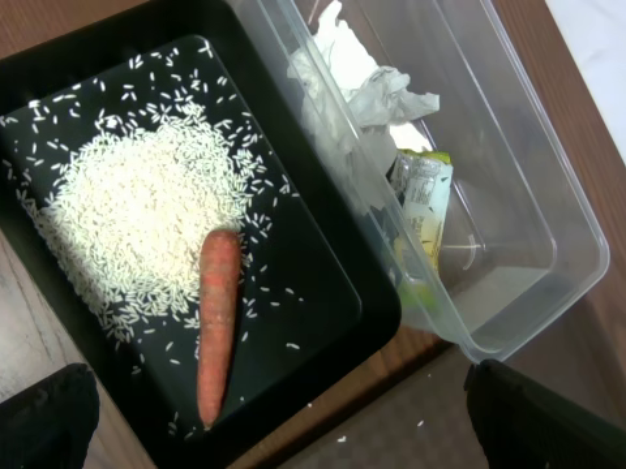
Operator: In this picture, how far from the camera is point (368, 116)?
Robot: 28.0 cm
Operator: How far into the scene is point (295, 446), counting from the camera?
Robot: 30.8 cm
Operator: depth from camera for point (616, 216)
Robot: 44.0 cm
